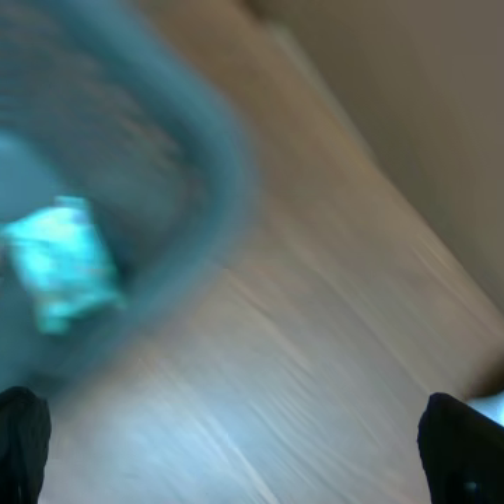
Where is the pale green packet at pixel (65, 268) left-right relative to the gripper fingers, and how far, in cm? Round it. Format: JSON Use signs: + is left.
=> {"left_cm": 15}
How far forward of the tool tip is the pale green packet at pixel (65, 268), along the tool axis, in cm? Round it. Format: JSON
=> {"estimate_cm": 30}
